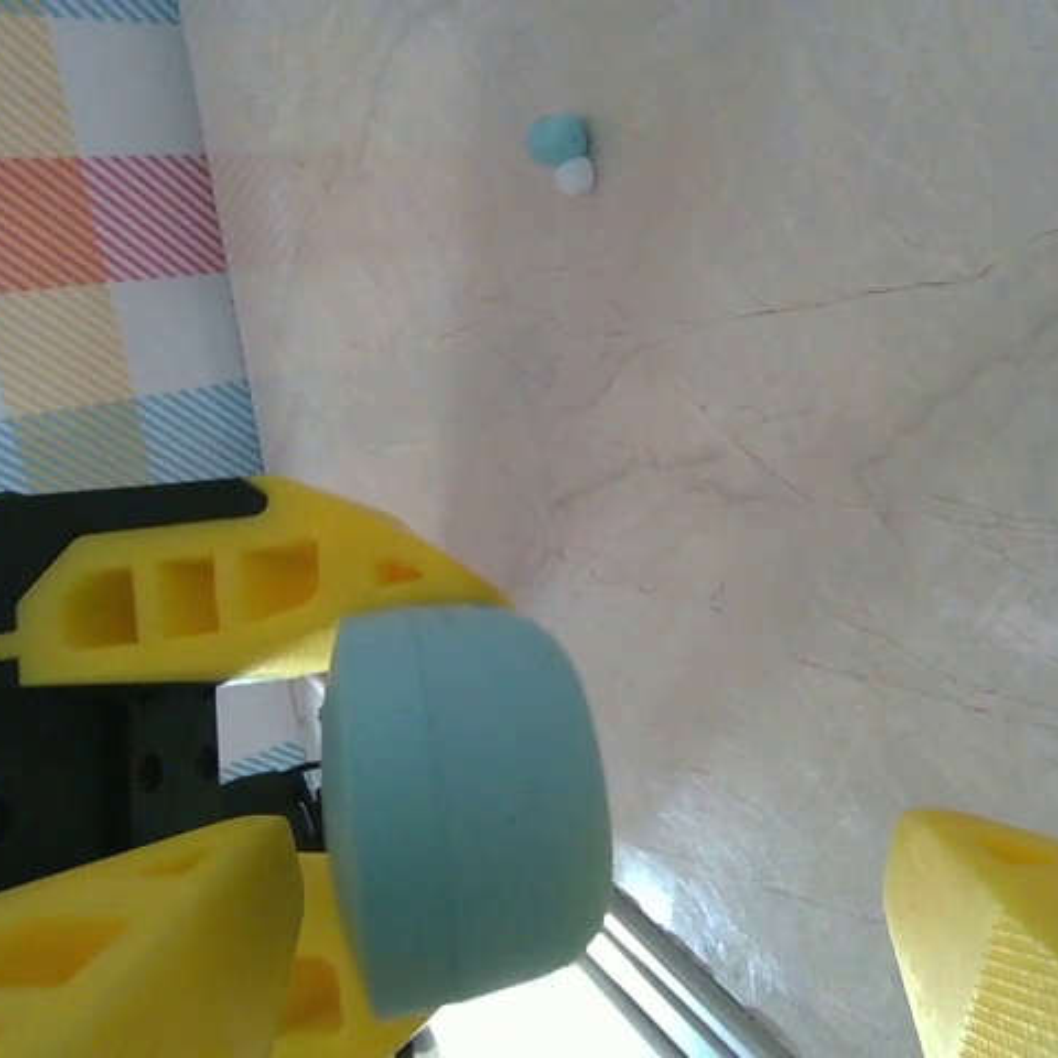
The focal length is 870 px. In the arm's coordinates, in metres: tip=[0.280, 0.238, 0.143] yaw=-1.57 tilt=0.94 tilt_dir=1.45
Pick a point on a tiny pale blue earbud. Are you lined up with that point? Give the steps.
Tiny pale blue earbud: at (558, 137)
Where the gripper would land, going straight down: (589, 858)
Offset right in the picture ≈ -0.176 m
Offset up in the picture ≈ 0.086 m
Picture right, in the arm's axes = (cos(yaw), sin(yaw)) = (cos(-1.57), sin(-1.57)) = (0.001, -1.000)
Picture up, in the arm's axes = (-sin(yaw), cos(yaw)) = (1.000, 0.001)
Move = offset right × picture right + offset up × picture up = -0.176 × (0.001, -1.000) + 0.086 × (1.000, 0.001) = (0.086, 0.176) m
Target = tip + move = (0.280, 0.238) + (0.086, 0.176) = (0.366, 0.414) m
Distance to move = √(0.086² + 0.176²) = 0.196 m
Lined up (within 0.02 m)? 0.196 ≥ 0.02, so no
